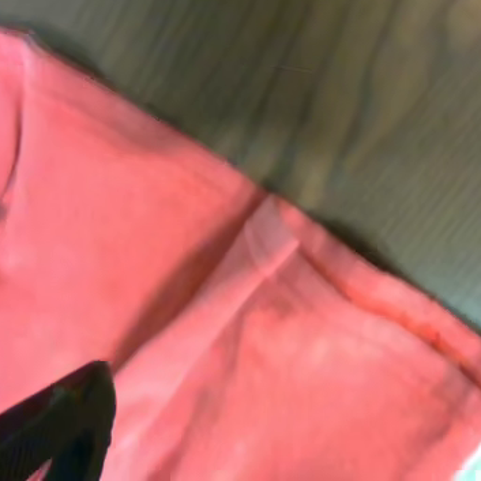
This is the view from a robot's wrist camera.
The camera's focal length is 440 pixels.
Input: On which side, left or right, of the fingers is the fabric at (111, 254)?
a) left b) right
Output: a) left
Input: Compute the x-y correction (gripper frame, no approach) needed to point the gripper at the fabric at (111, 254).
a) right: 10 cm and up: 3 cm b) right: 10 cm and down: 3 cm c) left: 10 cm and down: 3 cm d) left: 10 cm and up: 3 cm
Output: c) left: 10 cm and down: 3 cm
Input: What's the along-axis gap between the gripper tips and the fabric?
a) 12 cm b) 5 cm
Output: a) 12 cm
